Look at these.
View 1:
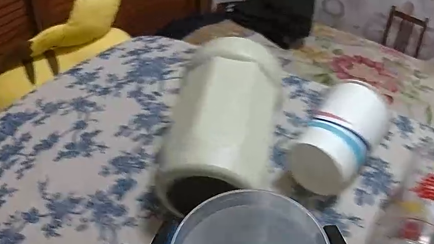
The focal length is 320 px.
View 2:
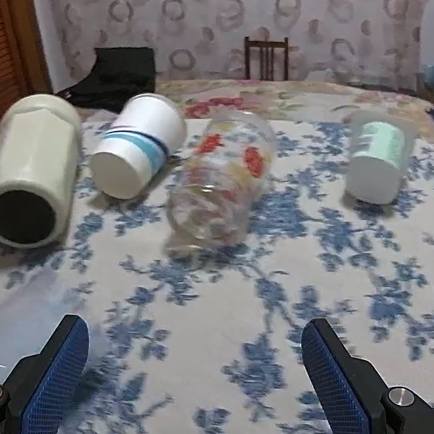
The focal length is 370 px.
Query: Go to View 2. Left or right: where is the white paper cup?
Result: left
